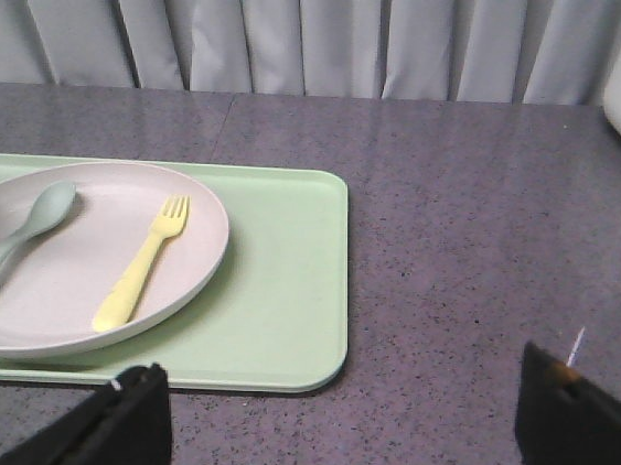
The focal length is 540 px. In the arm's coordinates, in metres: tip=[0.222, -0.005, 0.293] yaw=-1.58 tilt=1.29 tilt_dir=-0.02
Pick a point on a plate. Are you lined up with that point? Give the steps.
Plate: pixel (57, 280)
Going straight down, the gripper lands: below the picture
Gap right in the picture ≈ -0.204 m
Gap up in the picture ≈ 0.238 m
Picture right, in the arm's axes = (cos(yaw), sin(yaw)) = (cos(-1.58), sin(-1.58)) = (-0.009, -1.000)
Picture up, in the arm's axes = (-sin(yaw), cos(yaw)) = (1.000, -0.009)
Move = gap right × picture right + gap up × picture up = -0.204 × (-0.009, -1.000) + 0.238 × (1.000, -0.009) = (0.240, 0.202) m
Target = tip + move = (0.222, -0.005) + (0.240, 0.202) = (0.462, 0.197) m
Distance to move = √(0.240² + 0.202²) = 0.314 m
Lined up (within 0.02 m)? 0.314 ≥ 0.02, so no
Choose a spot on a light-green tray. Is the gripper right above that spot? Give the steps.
Light-green tray: pixel (265, 327)
Going straight down, the gripper lands: below the picture
Gap right in the picture ≈ -0.048 m
Gap up in the picture ≈ 0.198 m
Picture right, in the arm's axes = (cos(yaw), sin(yaw)) = (cos(-1.58), sin(-1.58)) = (-0.009, -1.000)
Picture up, in the arm's axes = (-sin(yaw), cos(yaw)) = (1.000, -0.009)
Move = gap right × picture right + gap up × picture up = -0.048 × (-0.009, -1.000) + 0.198 × (1.000, -0.009) = (0.198, 0.046) m
Target = tip + move = (0.222, -0.005) + (0.198, 0.046) = (0.420, 0.041) m
Distance to move = √(0.198² + 0.046²) = 0.203 m
Lined up (within 0.02 m)? 0.203 ≥ 0.02, so no
